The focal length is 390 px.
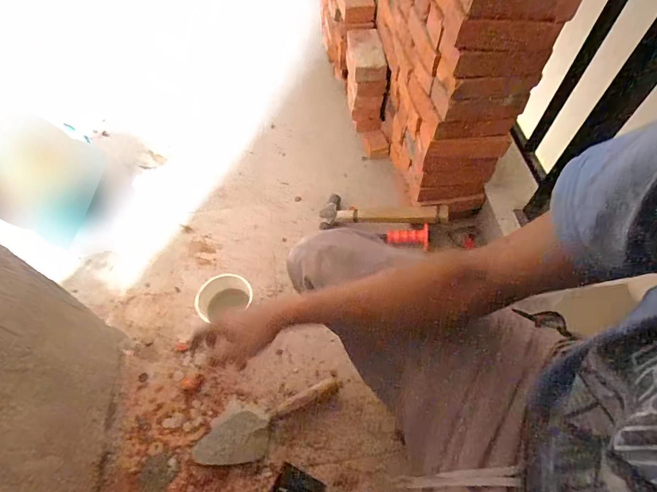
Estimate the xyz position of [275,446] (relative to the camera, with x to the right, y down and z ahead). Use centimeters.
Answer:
(-9.5, 36.2, 70.1)

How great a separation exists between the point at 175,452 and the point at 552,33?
0.939 metres

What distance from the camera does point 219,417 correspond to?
74.3cm

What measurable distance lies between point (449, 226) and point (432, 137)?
29.0cm

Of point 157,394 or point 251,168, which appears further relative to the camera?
point 251,168

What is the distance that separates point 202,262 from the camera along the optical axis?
35.91 inches

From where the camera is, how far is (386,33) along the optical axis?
35.74 inches

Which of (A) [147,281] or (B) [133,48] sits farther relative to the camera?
(B) [133,48]

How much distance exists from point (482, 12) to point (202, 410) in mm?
815

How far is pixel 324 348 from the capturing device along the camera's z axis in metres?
0.811

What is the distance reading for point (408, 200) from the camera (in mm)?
925

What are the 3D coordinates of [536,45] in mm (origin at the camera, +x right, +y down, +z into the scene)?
(325, -313, 606)

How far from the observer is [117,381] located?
0.761 metres

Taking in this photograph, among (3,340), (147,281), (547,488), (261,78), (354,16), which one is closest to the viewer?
(547,488)

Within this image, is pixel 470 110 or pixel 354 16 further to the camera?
pixel 354 16

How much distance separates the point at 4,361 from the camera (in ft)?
1.486

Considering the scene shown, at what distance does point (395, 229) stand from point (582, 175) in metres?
0.584

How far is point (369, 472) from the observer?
693 mm

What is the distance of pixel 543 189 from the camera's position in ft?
2.467

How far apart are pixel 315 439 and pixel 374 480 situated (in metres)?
0.125

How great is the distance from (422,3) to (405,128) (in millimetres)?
263

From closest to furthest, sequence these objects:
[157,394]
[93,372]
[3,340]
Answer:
[3,340] < [93,372] < [157,394]

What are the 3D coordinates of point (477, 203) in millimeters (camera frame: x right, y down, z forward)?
(342, -97, 891)
